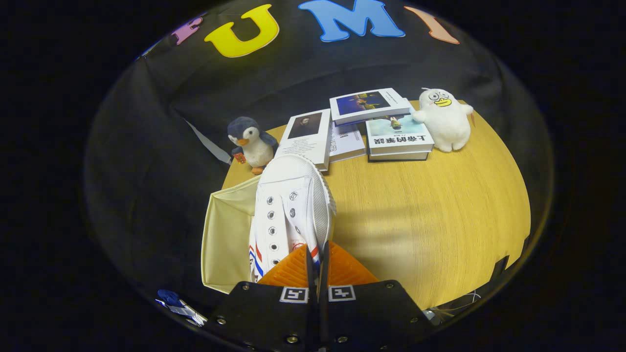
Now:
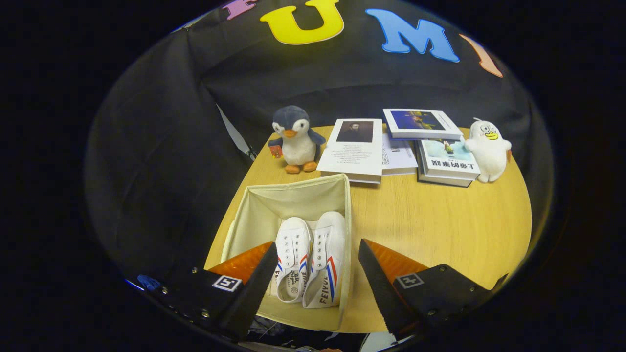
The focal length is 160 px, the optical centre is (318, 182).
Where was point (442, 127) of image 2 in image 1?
[387, 104]
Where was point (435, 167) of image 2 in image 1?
[378, 146]
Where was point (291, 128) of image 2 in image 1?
[242, 137]
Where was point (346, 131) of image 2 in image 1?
[297, 127]
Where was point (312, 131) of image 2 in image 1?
[265, 134]
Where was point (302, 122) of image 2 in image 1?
[250, 130]
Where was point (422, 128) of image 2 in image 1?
[365, 110]
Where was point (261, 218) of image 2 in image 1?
[229, 218]
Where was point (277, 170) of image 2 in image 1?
[247, 173]
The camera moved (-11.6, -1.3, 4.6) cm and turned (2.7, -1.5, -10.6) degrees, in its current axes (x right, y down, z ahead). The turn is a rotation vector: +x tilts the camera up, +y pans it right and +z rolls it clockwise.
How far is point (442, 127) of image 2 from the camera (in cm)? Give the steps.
In image 1: (387, 104)
Lens distortion: too large to triangulate
Depth ≈ 36.2 cm
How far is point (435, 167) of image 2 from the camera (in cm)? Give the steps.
In image 1: (378, 146)
Lens distortion: too large to triangulate
Depth ≈ 31.8 cm
